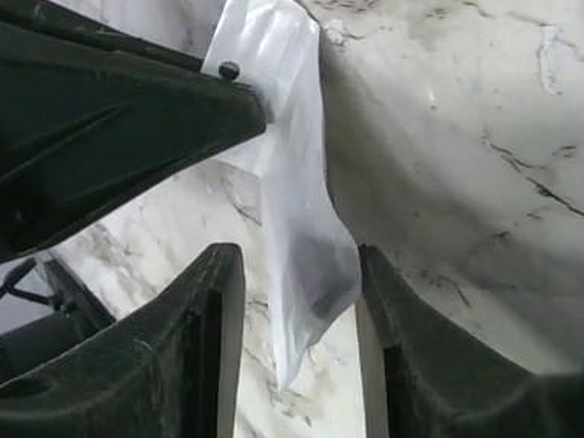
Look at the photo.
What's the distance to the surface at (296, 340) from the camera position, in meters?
Maybe 0.198 m.

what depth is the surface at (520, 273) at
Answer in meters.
0.134 m.

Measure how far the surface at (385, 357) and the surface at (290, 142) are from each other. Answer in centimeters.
I get 10.3 cm.

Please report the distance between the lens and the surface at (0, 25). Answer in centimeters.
Its depth is about 16.1 cm.

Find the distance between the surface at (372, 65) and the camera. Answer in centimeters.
Looks like 14.9 cm.

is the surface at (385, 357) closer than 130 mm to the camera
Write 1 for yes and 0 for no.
1

